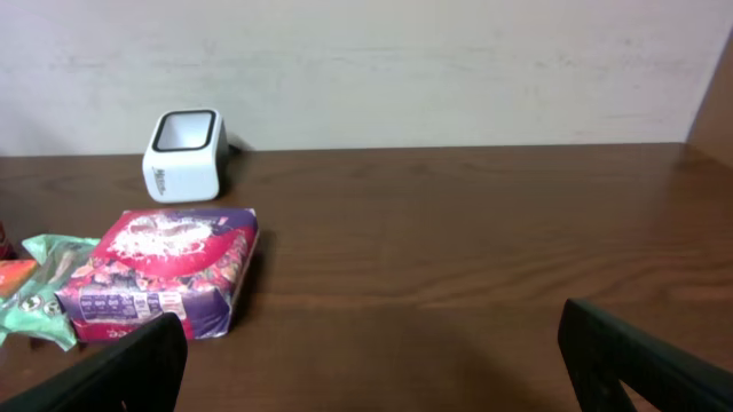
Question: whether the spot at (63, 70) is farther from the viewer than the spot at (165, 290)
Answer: Yes.

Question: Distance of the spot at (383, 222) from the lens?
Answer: 43.0 cm.

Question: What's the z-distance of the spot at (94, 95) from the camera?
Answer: 56.5 cm.

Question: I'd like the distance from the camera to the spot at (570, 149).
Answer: 59.8 cm.

